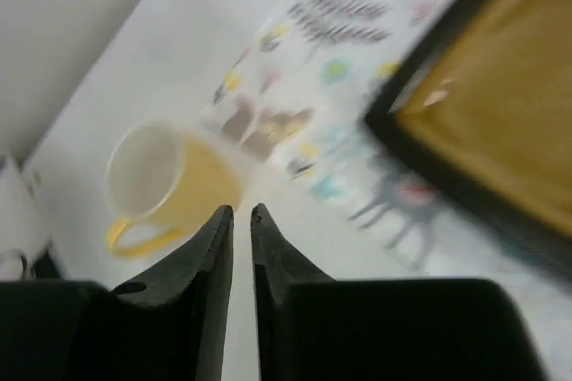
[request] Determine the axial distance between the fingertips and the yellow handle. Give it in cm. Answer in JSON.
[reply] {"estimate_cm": 10.8}
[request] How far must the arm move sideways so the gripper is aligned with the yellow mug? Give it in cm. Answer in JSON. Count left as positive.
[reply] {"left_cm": 5.1}
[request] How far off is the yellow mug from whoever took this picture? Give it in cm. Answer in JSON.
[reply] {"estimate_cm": 27.0}
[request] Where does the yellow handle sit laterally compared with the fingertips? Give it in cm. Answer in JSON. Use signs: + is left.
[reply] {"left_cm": 11.0}
